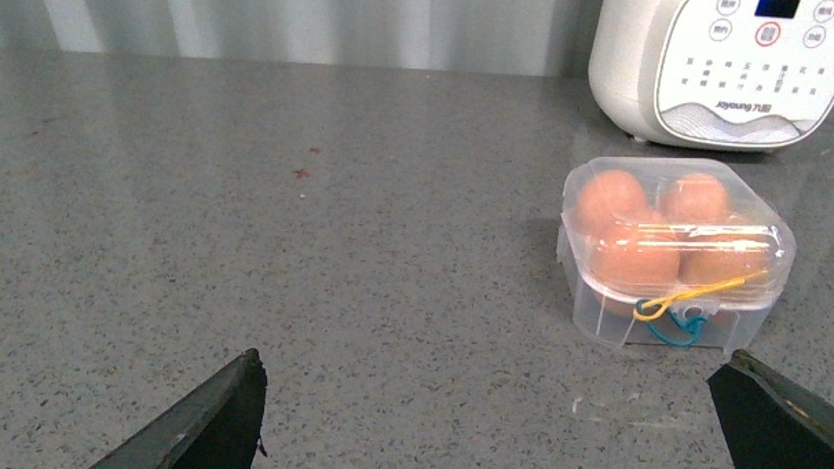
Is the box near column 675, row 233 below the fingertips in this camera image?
No.
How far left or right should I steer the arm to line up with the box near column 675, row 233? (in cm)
It comes to 10.1 centimetres to the right.
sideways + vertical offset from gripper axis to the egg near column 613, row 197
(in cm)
Go 8.0 centimetres to the right and 4.6 centimetres down.
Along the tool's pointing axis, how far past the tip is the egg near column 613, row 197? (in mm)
181 millimetres from the fingertips.
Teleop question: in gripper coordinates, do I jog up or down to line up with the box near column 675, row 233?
You'd move down.
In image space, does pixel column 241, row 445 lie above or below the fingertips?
In the image, pixel column 241, row 445 is below the fingertips.
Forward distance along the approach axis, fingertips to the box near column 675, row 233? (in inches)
Approximately 5.9 inches.
